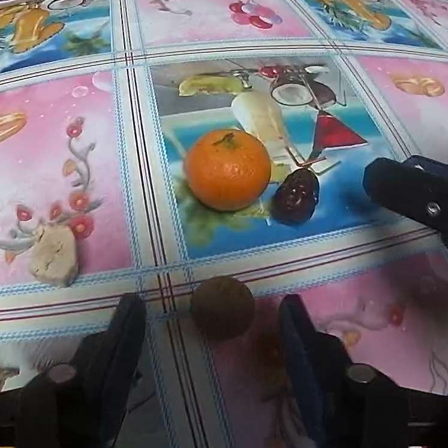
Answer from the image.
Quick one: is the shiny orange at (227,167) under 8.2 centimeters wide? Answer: yes
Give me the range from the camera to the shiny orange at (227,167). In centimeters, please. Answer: ~14 centimeters
